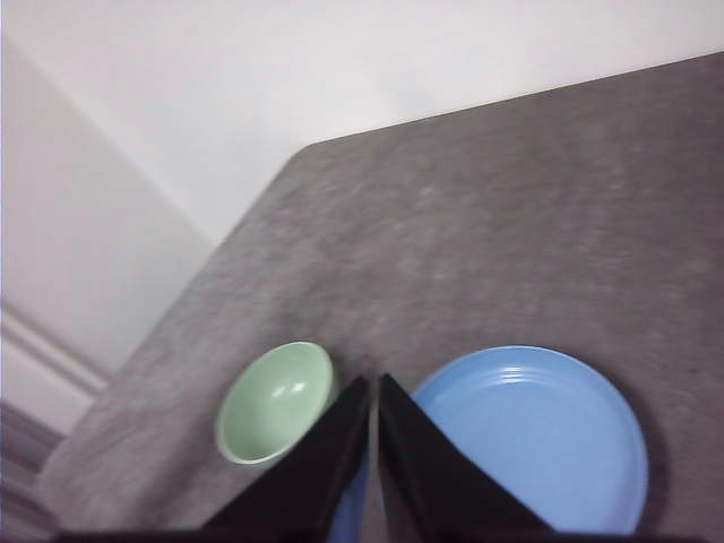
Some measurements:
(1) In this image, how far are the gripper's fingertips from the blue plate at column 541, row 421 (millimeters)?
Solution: I'd put it at 327 millimetres.
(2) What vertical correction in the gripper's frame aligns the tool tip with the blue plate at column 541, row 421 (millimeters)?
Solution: You'd move 187 millimetres down.
